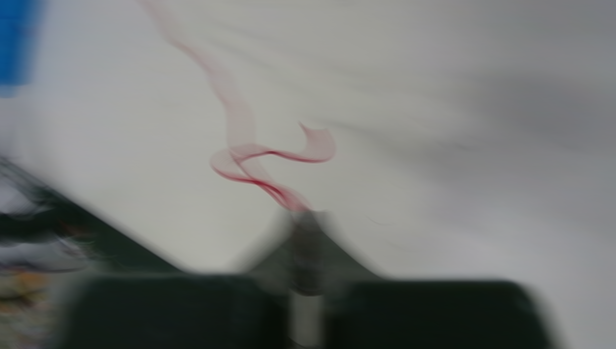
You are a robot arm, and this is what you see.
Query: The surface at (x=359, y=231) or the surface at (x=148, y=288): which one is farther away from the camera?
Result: The surface at (x=359, y=231)
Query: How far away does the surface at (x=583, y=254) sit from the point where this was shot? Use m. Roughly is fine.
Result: 0.20m
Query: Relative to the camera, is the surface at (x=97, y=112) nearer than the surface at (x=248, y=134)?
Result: No
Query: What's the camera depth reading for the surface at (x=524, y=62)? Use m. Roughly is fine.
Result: 0.19m
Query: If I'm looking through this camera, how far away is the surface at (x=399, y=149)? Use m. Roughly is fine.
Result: 0.25m
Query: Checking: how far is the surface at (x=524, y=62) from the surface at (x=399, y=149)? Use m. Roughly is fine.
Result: 0.09m
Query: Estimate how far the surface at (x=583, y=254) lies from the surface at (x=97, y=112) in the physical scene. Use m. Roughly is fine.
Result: 0.58m
